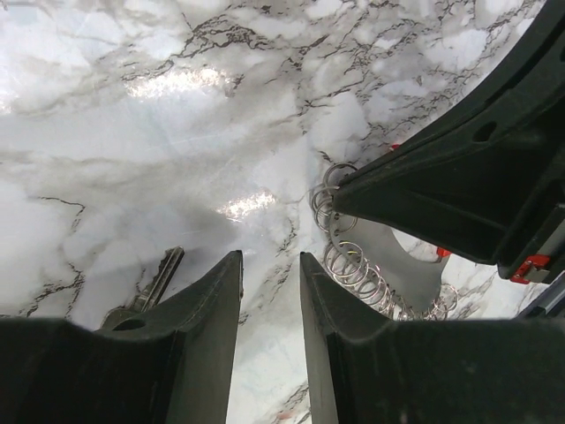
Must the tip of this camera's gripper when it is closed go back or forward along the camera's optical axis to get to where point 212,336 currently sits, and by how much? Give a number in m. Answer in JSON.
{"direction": "back", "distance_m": 0.059}

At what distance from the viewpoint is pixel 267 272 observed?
185 millimetres

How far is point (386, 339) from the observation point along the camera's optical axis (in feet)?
0.125

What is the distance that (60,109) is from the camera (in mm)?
121

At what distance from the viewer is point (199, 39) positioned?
14.3 cm

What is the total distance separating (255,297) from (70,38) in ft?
0.450

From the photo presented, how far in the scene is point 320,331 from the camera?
0.245ft

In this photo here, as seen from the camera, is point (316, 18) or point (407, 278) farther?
point (407, 278)

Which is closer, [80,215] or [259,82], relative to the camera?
[80,215]

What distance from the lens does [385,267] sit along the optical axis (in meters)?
0.240

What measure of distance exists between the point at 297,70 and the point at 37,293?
0.487 ft

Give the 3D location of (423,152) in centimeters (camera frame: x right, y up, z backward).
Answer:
(6.0, 2.8, -14.9)

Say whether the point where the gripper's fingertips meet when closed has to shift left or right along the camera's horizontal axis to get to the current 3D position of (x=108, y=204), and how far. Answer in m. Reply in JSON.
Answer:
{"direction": "left", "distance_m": 0.064}

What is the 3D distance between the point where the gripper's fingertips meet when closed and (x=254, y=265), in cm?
3.3

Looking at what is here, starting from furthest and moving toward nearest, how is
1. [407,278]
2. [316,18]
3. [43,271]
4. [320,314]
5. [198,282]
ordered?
[407,278] > [316,18] > [43,271] > [198,282] > [320,314]

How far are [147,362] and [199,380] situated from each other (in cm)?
3.2

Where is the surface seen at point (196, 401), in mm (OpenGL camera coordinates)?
(-20, -41, -76)

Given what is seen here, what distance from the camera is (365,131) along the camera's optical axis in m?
0.206

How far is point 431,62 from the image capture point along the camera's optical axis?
22.8cm

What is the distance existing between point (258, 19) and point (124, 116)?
7.4 centimetres

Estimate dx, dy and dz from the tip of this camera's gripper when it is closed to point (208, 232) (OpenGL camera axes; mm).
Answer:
(-29, 11, -13)

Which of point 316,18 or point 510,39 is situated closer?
point 316,18

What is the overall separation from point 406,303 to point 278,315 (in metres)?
0.118

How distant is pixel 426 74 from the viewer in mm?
228

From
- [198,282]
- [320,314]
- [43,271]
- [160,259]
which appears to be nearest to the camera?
[320,314]

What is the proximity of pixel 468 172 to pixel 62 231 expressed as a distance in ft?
0.529

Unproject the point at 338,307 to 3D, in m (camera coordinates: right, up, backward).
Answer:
(0.013, -0.023, -0.086)
